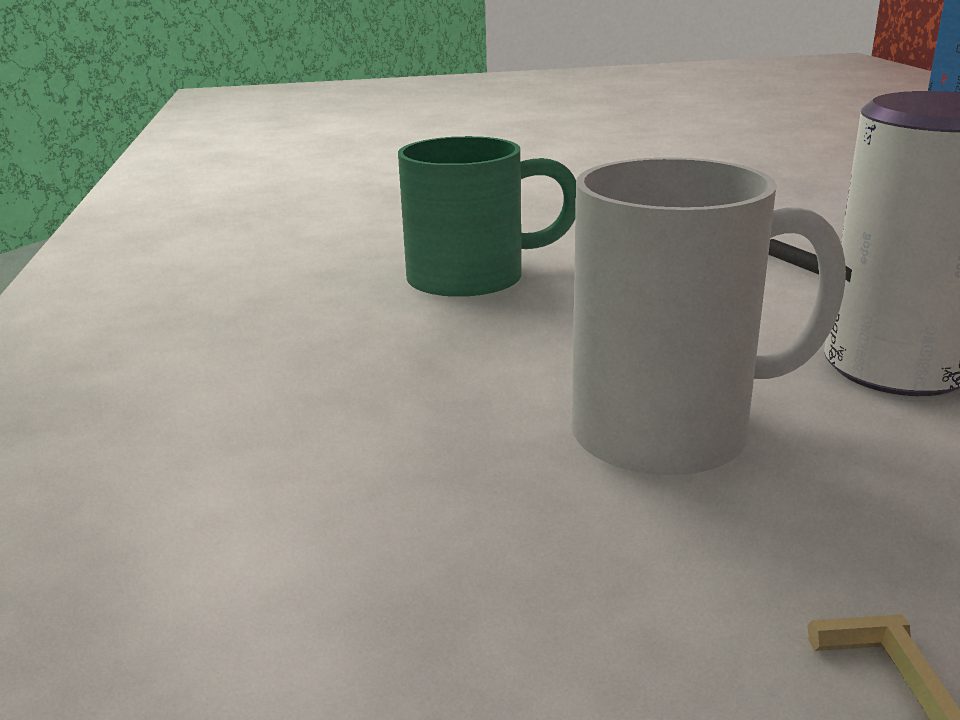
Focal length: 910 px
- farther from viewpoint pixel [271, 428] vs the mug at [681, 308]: pixel [271, 428]
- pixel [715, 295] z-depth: 322 mm
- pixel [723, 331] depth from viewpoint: 330 mm
